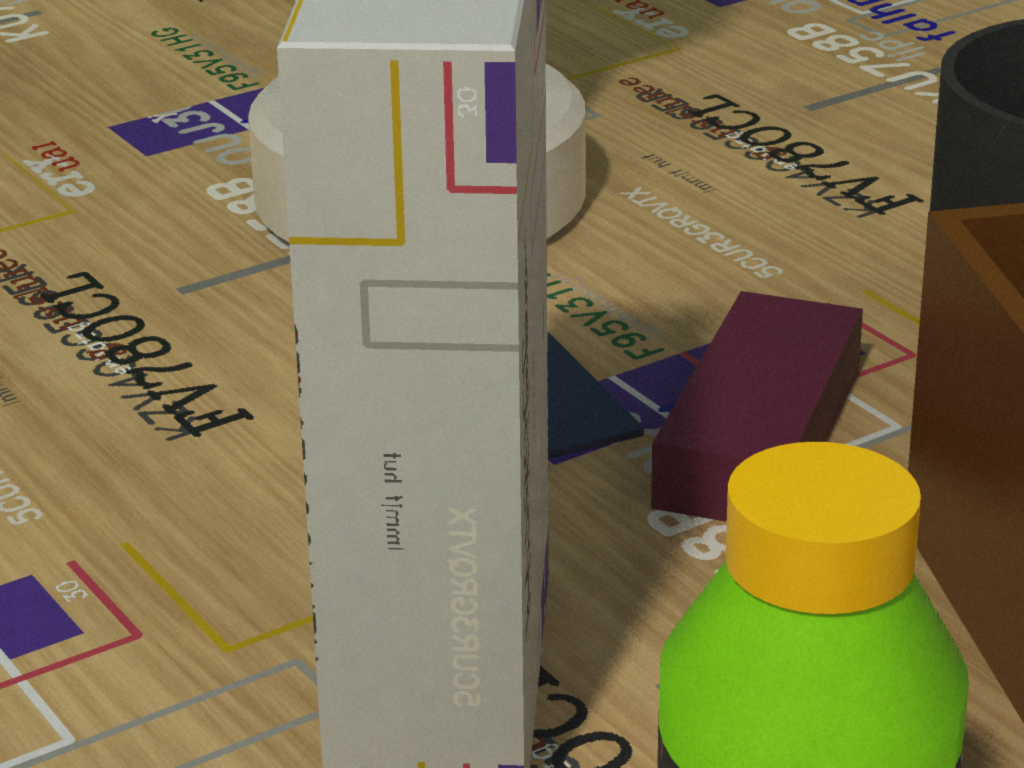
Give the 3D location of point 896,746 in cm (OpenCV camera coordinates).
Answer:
(6.0, 5.6, 38.1)

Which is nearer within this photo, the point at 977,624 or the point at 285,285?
the point at 977,624

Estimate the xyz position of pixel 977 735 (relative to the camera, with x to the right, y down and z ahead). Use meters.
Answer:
(0.097, 0.073, 0.511)

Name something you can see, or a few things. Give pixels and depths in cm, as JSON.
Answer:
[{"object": "bottle", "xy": [814, 627], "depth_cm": 37.9}]

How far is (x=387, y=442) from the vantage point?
1.464 ft

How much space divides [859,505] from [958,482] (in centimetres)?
16.5

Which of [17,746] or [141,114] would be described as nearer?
[17,746]

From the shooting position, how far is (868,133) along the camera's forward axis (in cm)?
78.3

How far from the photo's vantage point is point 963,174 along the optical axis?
578mm

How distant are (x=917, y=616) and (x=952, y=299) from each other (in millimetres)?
157

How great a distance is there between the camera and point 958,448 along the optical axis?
53.7cm

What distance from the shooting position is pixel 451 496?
45.1 cm

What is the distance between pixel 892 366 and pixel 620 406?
7.7 centimetres

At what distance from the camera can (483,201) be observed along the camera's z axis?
1.382 feet

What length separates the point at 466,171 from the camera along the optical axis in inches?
16.48

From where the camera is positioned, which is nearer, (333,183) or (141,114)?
(333,183)

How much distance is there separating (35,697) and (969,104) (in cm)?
25.0

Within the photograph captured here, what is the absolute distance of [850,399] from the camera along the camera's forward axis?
2.080 feet
